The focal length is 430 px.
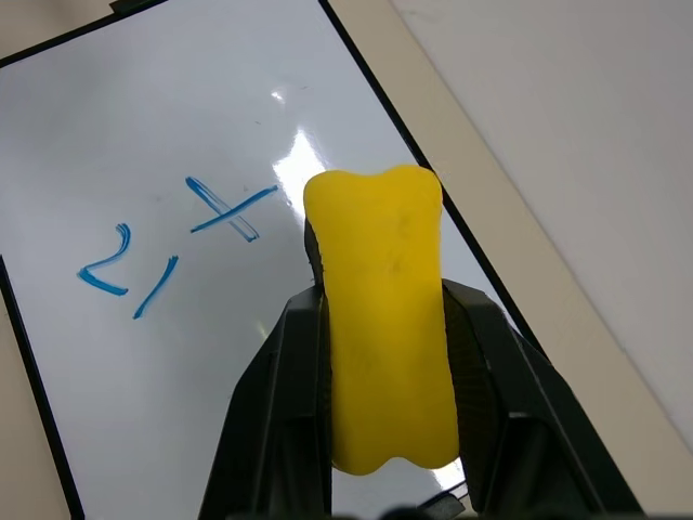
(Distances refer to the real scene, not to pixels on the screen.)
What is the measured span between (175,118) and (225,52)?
0.136ft

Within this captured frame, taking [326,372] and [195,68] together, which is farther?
[195,68]

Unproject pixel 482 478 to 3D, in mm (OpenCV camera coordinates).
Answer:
(23, 35, 69)

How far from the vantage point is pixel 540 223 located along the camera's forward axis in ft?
0.661

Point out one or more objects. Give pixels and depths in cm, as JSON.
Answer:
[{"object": "small yellow block eraser", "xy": [381, 326], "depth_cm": 8.5}]

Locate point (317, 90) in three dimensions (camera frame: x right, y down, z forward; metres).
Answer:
(-0.011, -0.080, 0.201)

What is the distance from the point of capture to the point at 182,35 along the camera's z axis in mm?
209

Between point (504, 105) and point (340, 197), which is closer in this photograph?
point (340, 197)

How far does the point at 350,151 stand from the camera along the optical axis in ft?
0.635

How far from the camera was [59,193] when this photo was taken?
0.191 m

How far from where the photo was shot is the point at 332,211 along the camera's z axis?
0.092 metres

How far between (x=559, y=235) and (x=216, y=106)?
0.172m

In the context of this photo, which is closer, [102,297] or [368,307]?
[368,307]

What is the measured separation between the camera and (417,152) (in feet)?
0.661

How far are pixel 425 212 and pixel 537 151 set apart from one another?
14.6 cm

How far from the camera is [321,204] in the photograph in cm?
9.2

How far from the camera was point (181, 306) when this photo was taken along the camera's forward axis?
177mm

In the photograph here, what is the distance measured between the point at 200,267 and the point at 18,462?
10.2 centimetres
